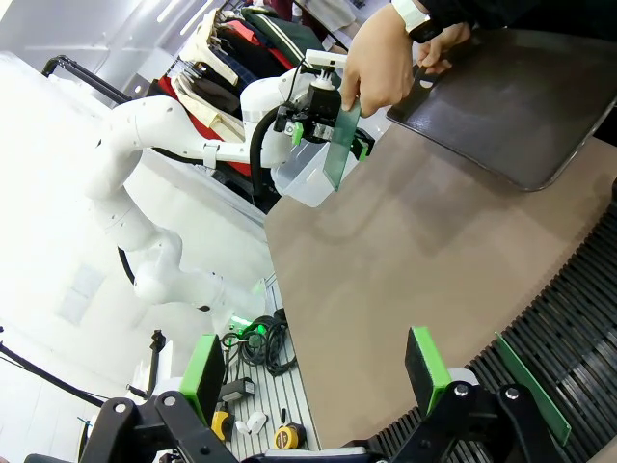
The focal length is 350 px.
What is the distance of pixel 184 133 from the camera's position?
64.3 cm

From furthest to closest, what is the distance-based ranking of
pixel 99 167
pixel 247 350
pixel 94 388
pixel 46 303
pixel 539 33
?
pixel 94 388
pixel 46 303
pixel 247 350
pixel 99 167
pixel 539 33

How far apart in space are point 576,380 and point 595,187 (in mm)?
240

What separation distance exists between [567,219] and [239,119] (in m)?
1.829

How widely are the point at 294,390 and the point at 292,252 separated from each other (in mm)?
332

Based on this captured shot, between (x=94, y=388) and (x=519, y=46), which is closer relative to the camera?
(x=519, y=46)

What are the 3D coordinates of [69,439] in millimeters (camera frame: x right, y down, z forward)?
(-1492, 1254, 1534)

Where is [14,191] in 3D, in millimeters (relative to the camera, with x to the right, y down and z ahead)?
(-1775, -283, 1547)

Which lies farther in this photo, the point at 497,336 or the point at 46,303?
the point at 46,303

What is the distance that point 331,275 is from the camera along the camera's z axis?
0.667 metres

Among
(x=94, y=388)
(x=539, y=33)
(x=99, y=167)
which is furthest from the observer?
(x=94, y=388)

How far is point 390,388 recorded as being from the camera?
0.427 metres

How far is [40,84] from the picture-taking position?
4.708ft

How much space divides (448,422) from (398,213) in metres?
0.551

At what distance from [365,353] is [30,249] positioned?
89.82 inches

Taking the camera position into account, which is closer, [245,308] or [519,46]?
[519,46]

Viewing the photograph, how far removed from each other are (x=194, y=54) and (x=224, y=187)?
40.84 inches

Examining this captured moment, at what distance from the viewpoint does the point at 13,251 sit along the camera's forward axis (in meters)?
1.705

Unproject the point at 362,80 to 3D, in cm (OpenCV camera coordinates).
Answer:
(6.8, -19.7, 40.2)

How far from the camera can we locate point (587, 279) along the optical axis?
28.5 cm

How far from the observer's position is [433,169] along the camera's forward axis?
601 millimetres

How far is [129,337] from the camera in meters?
2.273

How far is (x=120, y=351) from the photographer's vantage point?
2.298 meters
